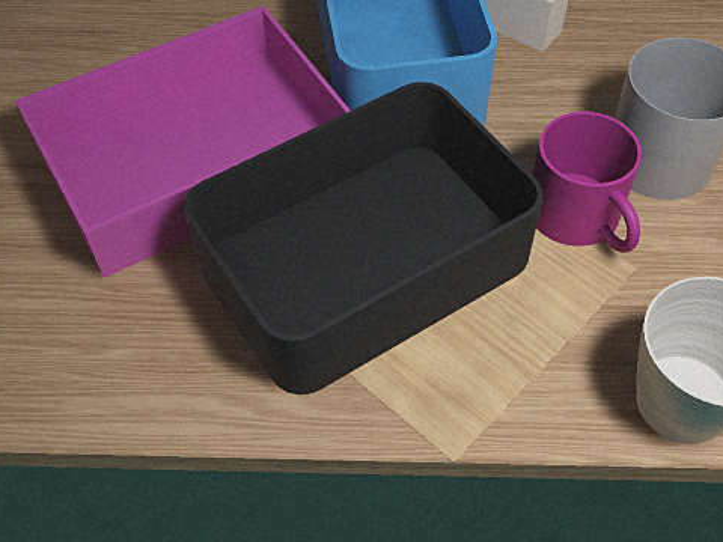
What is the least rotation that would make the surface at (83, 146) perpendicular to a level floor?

about 90°

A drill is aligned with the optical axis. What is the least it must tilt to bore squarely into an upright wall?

about 55°

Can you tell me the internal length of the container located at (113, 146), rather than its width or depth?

about 230 millimeters

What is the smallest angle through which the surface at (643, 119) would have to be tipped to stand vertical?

about 0°

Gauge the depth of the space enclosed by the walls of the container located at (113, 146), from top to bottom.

about 55 millimeters

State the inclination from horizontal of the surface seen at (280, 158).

about 89°

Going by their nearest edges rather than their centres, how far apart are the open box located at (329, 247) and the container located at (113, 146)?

about 10 millimeters

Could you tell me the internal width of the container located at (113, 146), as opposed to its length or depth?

about 159 millimeters

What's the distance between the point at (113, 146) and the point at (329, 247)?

about 228 millimeters

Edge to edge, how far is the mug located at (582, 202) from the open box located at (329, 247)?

about 18 millimeters

